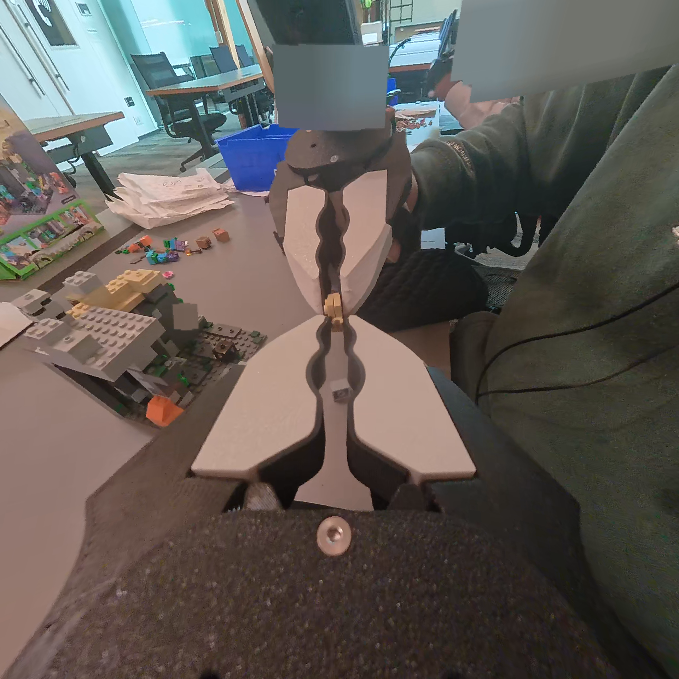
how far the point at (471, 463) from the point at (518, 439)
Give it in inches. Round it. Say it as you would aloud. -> Five inches.
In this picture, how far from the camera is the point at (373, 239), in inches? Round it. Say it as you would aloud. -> Six inches.
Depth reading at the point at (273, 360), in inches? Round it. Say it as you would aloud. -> Four inches.
